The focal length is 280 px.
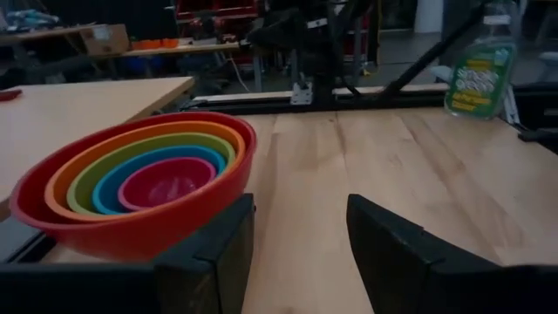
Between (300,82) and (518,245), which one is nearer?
(518,245)

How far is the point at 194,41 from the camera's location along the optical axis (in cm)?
312.2

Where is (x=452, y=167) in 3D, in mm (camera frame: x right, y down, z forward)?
(277, 11, 452)

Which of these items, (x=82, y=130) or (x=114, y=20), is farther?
(x=114, y=20)

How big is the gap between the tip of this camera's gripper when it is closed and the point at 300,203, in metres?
0.30

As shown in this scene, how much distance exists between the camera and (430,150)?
1.646 feet

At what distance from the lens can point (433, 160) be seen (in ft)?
1.55

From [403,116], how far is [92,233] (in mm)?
620

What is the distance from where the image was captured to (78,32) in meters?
3.42

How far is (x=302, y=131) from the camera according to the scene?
624mm

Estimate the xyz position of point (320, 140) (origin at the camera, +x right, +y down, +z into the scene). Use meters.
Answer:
(0.080, -0.039, 0.573)

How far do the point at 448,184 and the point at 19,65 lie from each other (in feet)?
13.88

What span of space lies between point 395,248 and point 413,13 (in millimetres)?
6055

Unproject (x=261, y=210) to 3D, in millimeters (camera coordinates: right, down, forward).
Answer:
(-28, 72, 402)

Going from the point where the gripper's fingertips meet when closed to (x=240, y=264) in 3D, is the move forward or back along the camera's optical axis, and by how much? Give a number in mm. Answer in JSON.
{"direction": "back", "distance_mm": 31}

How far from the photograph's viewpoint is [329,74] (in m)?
0.67

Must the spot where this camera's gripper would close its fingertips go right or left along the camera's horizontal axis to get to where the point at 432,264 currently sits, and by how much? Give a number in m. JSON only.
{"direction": "right", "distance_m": 0.022}

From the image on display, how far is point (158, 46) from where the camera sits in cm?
305.3

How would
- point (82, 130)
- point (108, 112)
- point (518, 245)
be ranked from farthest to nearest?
point (108, 112), point (82, 130), point (518, 245)

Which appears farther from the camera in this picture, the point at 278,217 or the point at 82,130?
the point at 82,130

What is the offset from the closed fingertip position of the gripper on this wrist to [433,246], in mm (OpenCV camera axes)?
(26, 2, -43)

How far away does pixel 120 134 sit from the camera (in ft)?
1.39

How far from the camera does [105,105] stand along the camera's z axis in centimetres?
78.8

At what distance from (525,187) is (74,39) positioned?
4.65 m

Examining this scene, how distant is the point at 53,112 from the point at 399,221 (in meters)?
0.97

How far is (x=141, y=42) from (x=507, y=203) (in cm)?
363.9

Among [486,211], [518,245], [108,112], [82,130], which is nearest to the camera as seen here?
[518,245]
